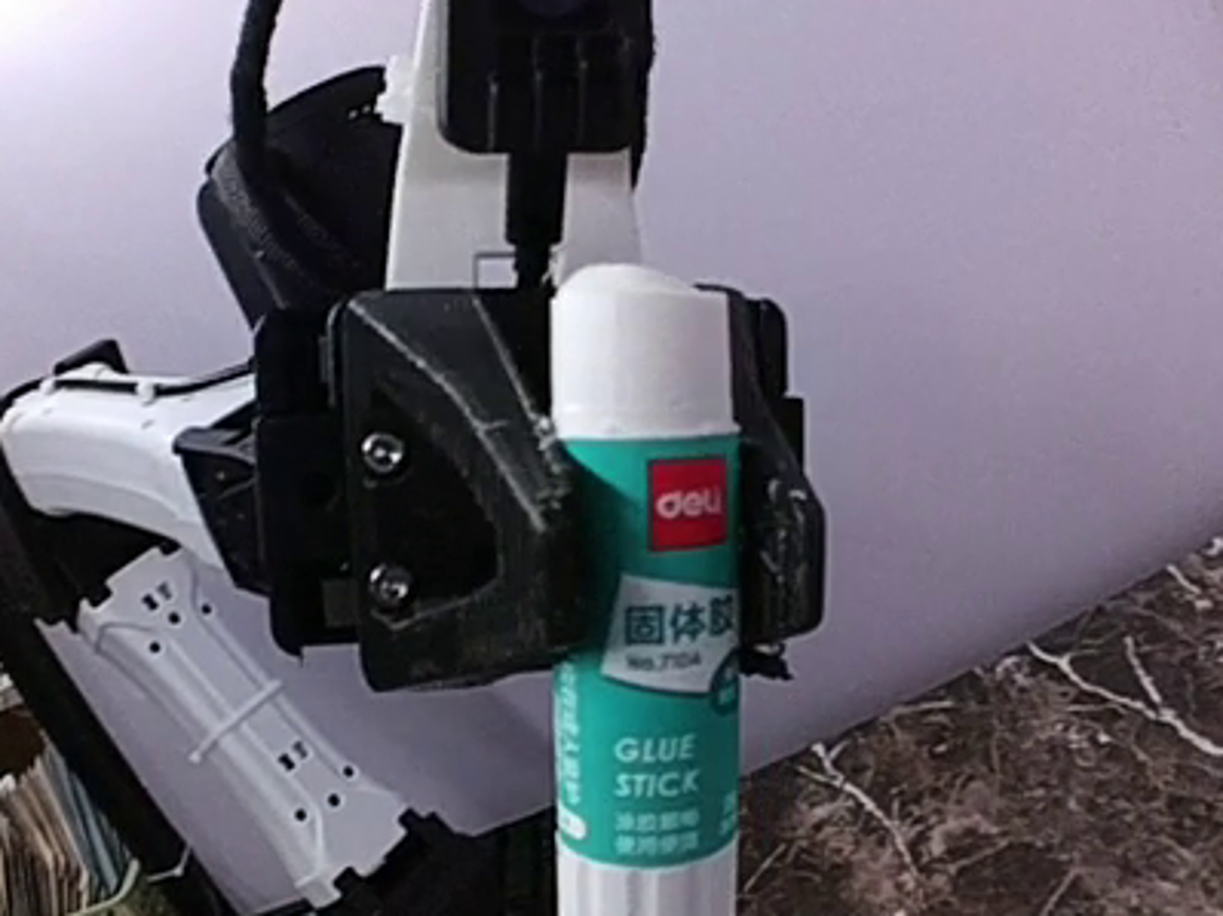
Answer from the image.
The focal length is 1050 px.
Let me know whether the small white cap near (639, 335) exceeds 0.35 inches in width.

yep

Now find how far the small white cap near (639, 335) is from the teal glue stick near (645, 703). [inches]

It comes to 1.6 inches.

